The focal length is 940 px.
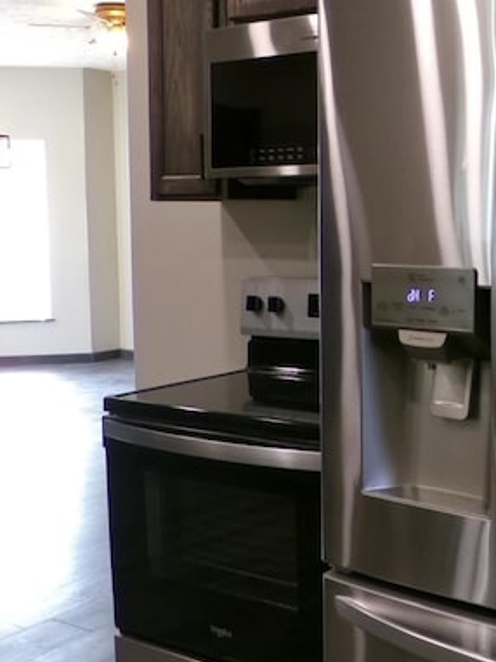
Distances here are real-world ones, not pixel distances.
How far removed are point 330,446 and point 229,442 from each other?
1.52 feet

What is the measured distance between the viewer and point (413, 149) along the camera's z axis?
1.66 meters

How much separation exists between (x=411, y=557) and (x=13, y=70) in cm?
814

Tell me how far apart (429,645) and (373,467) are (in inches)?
13.6

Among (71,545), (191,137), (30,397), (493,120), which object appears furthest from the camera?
(30,397)

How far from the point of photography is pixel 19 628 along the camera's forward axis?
349 centimetres

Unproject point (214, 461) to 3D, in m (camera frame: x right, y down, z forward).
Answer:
(-0.08, 0.32, 2.33)

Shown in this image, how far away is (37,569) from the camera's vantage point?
13.3 ft

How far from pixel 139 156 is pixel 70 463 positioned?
8.99ft

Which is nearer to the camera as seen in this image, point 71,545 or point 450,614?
point 450,614

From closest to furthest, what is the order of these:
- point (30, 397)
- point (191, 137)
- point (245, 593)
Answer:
point (245, 593), point (191, 137), point (30, 397)

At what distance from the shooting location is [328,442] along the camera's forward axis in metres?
1.88

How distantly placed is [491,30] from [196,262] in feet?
6.22

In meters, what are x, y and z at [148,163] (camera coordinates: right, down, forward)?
(-0.35, -0.60, 3.43)

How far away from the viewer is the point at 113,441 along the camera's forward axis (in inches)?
101

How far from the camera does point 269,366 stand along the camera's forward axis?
2928 mm

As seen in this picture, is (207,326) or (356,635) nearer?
(356,635)

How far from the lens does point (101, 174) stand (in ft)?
30.4

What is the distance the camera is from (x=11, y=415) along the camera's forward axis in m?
7.17

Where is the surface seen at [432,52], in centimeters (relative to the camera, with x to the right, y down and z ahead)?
(32, -49, 162)

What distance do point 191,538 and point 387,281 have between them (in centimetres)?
106

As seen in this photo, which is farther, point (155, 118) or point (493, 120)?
point (155, 118)

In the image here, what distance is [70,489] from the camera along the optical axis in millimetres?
5165
